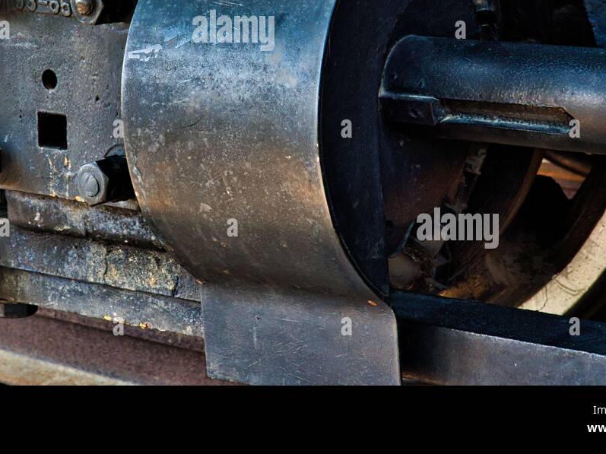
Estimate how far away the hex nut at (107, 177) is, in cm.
229.1
